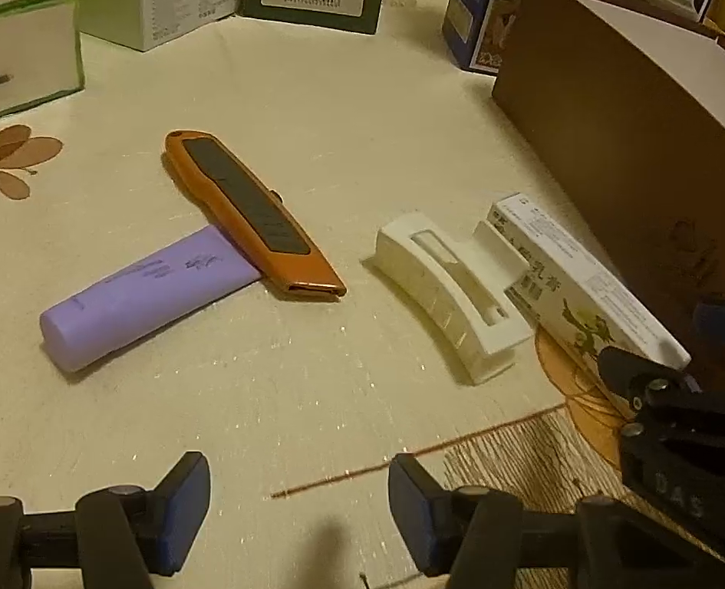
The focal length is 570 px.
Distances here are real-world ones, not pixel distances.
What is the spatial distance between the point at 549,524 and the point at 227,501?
0.464 ft

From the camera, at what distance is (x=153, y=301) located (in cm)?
23.5

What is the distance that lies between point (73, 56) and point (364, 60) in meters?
0.236

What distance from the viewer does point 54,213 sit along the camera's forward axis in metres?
0.282

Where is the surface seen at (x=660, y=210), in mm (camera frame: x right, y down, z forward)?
(172, -49, 295)

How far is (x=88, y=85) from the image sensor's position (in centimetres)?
37.4

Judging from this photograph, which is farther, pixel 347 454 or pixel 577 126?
pixel 577 126

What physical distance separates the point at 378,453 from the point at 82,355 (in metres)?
0.127

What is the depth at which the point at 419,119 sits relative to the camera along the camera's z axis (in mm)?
407

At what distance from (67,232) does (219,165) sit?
0.298ft

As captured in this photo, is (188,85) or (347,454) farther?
(188,85)

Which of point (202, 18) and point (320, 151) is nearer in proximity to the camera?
point (320, 151)

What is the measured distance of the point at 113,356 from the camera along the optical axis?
0.761 feet

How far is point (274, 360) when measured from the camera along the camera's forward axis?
0.809ft

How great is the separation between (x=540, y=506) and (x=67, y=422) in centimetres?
20.0

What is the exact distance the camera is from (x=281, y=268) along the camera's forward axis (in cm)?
26.5

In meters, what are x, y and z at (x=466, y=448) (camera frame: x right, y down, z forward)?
(0.045, 0.065, 0.235)

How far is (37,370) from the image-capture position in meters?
0.219

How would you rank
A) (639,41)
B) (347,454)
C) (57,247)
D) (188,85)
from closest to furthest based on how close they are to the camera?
1. (347,454)
2. (57,247)
3. (188,85)
4. (639,41)

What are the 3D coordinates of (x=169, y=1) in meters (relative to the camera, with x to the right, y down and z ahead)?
(-0.151, -0.243, 0.407)

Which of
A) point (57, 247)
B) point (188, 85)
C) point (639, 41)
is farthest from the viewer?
point (639, 41)

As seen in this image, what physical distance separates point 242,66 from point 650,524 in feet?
1.400

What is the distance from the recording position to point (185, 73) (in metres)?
0.400
